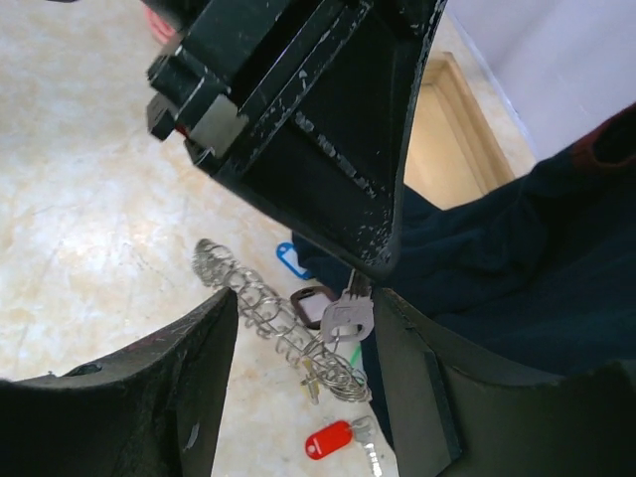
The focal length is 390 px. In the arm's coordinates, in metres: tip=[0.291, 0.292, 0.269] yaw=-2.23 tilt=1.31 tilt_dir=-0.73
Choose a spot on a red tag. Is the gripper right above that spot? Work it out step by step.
Red tag: at (330, 439)
Going straight down, the gripper lands at: (241, 370)
Offset right in the image ≈ 0.087 m
Offset up in the image ≈ -0.060 m
Image right, in the arm's axes = (cos(yaw), sin(yaw)) = (cos(-2.23), sin(-2.23)) = (-0.612, -0.790)
Image up, in the arm's axes = (-sin(yaw), cos(yaw)) = (0.790, -0.612)
Move = offset right × image right + offset up × image up = 0.087 × (-0.612, -0.790) + (-0.060) × (0.790, -0.612) = (-0.101, -0.032) m
Target = tip + move = (0.291, 0.292) + (-0.101, -0.032) = (0.190, 0.260) m
Length of the move = √((-0.101)² + (-0.032)²) = 0.106 m
Lined up (within 0.02 m)? 0.106 ≥ 0.02, so no
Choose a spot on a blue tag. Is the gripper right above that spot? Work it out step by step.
Blue tag: at (285, 252)
Going straight down, the gripper lands at: (241, 370)
Offset right in the image ≈ 0.038 m
Offset up in the image ≈ 0.124 m
Image right, in the arm's axes = (cos(yaw), sin(yaw)) = (cos(-2.23), sin(-2.23)) = (-0.612, -0.790)
Image up, in the arm's axes = (-sin(yaw), cos(yaw)) = (0.790, -0.612)
Move = offset right × image right + offset up × image up = 0.038 × (-0.612, -0.790) + 0.124 × (0.790, -0.612) = (0.075, -0.106) m
Target = tip + move = (0.291, 0.292) + (0.075, -0.106) = (0.366, 0.186) m
Length of the move = √(0.075² + (-0.106)²) = 0.130 m
Lined up (within 0.02 m)? 0.130 ≥ 0.02, so no
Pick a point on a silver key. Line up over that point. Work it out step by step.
Silver key: at (352, 310)
Going straight down, the gripper lands at: (241, 370)
Offset right in the image ≈ 0.018 m
Offset up in the image ≈ -0.005 m (measured in the arm's xy plane; from this camera angle, the point appears above the landing spot)
Image right, in the arm's axes = (cos(yaw), sin(yaw)) = (cos(-2.23), sin(-2.23)) = (-0.612, -0.790)
Image up, in the arm's axes = (-sin(yaw), cos(yaw)) = (0.790, -0.612)
Move = offset right × image right + offset up × image up = 0.018 × (-0.612, -0.790) + (-0.005) × (0.790, -0.612) = (-0.015, -0.011) m
Target = tip + move = (0.291, 0.292) + (-0.015, -0.011) = (0.276, 0.281) m
Length of the move = √((-0.015)² + (-0.011)²) = 0.019 m
Already lined up (within 0.02 m)? 0.019 < 0.02, so yes
